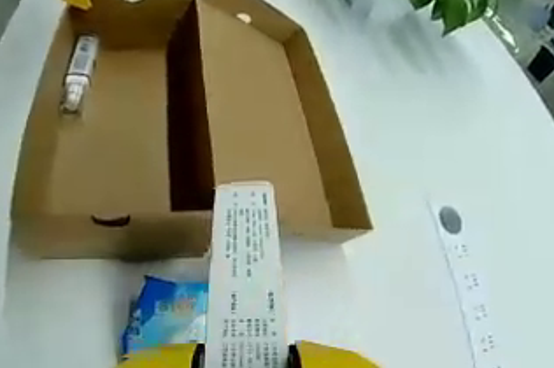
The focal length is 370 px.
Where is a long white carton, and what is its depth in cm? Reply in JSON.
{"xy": [248, 342], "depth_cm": 10.8}
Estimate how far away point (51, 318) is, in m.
0.270
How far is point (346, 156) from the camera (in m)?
0.376
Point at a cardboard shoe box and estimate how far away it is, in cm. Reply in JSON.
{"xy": [207, 93], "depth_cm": 31.9}
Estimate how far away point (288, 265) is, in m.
0.349
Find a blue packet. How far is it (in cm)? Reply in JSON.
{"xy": [169, 311], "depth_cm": 26.4}
